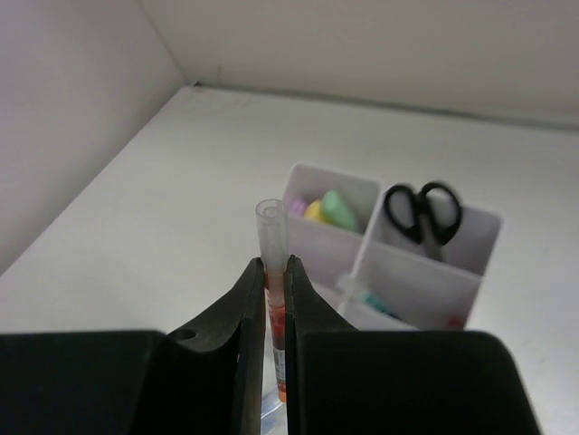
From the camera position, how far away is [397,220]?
1.047ft

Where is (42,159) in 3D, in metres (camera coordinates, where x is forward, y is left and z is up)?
(0.626, 0.442, 0.108)

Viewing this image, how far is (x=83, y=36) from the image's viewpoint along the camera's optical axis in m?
0.64

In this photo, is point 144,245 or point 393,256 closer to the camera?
point 393,256

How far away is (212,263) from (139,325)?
12.0cm

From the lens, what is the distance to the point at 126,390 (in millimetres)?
31

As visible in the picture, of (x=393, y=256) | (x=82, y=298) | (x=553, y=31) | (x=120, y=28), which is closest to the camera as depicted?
(x=393, y=256)

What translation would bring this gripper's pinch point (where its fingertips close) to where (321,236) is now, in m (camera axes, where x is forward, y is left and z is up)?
(0.197, -0.034, 0.003)

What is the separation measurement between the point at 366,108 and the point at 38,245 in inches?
23.61

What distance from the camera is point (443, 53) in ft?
1.57

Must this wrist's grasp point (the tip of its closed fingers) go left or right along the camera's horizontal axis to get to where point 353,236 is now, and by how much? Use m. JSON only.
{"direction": "right", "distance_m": 0.060}

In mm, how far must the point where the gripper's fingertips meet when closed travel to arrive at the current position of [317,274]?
279

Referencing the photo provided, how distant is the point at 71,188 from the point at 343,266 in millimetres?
575

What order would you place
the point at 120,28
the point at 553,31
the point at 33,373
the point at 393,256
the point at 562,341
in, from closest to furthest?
the point at 33,373 < the point at 393,256 < the point at 562,341 < the point at 553,31 < the point at 120,28

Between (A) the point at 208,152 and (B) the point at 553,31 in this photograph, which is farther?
(A) the point at 208,152

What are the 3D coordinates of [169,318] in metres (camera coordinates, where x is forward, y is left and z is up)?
(0.449, 0.153, -0.124)

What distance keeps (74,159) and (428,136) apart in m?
0.63

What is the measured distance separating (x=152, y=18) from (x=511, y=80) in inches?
26.05

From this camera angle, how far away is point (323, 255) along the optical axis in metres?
0.38

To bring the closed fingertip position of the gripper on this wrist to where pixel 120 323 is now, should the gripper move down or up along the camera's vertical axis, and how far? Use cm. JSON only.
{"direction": "down", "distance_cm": 11.5}

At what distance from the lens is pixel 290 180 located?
14.11 inches

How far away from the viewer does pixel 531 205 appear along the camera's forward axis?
1.341ft

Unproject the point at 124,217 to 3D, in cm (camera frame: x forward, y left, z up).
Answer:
(58.5, 27.4, 0.4)

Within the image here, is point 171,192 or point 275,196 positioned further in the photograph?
point 171,192

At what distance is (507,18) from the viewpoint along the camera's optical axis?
0.41 metres

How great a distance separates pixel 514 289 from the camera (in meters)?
0.36

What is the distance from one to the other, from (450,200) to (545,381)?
187 mm
